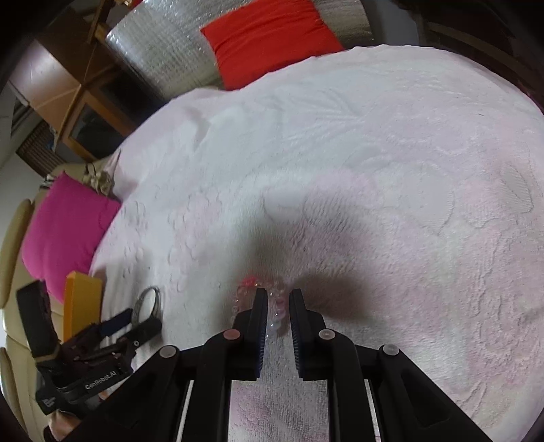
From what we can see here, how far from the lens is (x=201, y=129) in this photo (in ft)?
1.201

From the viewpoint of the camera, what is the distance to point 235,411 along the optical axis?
4.42 inches

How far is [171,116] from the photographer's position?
431 mm

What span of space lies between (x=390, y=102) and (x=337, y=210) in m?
0.164

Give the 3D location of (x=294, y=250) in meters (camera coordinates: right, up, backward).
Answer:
(0.014, -0.009, -0.150)

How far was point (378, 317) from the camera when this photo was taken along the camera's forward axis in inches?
4.16

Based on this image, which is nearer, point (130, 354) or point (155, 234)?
point (130, 354)

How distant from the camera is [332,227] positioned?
0.144 m

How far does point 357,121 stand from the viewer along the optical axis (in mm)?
179

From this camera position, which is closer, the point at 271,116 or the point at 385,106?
the point at 385,106

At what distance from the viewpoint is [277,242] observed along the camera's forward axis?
0.522 feet

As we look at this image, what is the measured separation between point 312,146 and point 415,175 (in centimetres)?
10.1

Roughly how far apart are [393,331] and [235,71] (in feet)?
2.428

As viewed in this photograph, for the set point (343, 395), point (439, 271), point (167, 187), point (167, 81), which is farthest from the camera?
point (167, 81)

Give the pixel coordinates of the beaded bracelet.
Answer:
[272,302]

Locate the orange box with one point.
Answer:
(83,302)

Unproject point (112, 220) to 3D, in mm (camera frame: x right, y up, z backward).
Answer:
(-468, 54, -465)

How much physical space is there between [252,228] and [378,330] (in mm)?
125

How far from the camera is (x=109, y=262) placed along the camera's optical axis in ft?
1.060
